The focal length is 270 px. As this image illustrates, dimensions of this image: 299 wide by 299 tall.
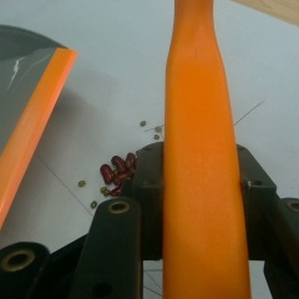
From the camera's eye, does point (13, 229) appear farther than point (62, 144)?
No

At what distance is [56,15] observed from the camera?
344mm

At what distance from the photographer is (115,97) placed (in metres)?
0.255

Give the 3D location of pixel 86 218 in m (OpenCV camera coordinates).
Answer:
(-0.043, 0.048, 0.191)

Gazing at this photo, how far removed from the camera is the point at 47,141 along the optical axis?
23.3cm

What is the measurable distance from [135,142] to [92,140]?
3.6cm

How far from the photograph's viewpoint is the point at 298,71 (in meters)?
0.254

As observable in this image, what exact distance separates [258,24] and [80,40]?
204 mm

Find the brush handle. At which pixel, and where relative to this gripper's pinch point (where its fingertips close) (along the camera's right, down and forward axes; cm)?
(201, 136), offset (0.0, -1.1, -2.4)

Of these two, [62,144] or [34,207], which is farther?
[62,144]

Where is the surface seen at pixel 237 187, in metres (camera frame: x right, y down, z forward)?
(0.026, 0.011, 0.078)

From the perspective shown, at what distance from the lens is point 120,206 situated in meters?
0.074

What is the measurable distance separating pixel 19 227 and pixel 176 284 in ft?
0.520

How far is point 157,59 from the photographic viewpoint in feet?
0.927

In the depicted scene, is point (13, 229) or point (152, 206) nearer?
point (152, 206)

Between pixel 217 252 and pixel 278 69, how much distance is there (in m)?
0.243

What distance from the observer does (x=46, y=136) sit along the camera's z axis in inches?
9.30

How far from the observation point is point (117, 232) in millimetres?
63

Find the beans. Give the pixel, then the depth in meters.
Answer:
(116, 171), 0.207 meters
